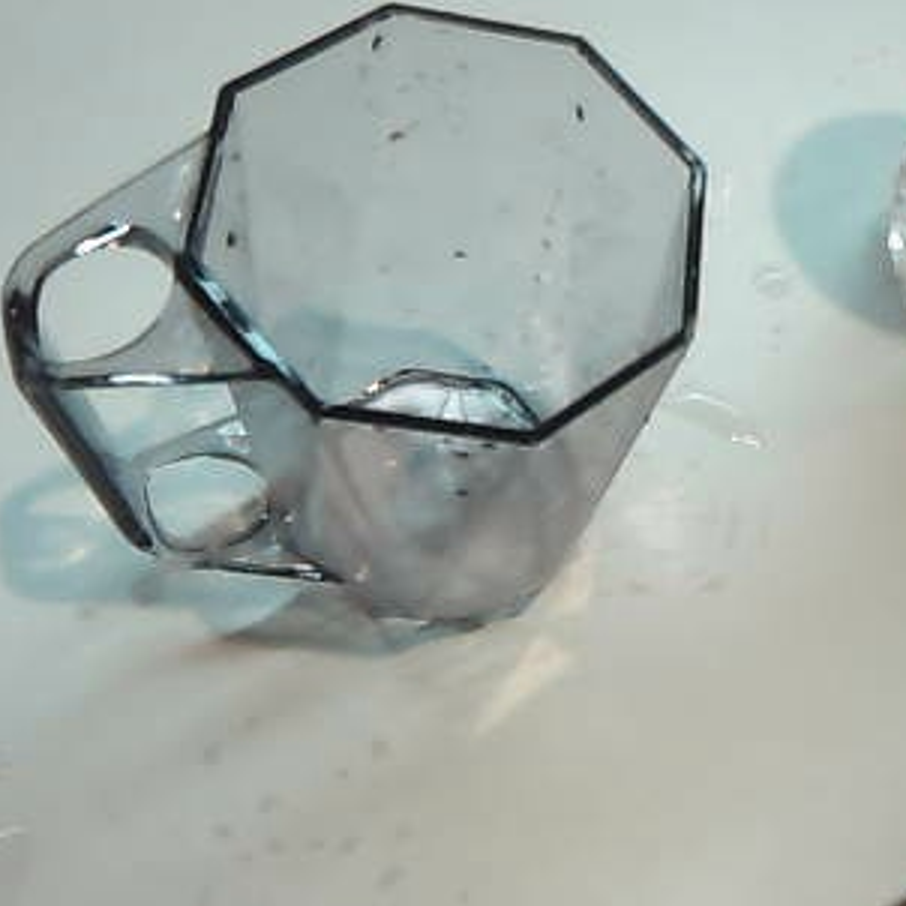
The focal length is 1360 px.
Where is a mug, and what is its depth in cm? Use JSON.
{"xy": [448, 307], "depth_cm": 29.8}
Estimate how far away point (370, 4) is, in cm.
35.3
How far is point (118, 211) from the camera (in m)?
0.20
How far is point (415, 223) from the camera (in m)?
0.26
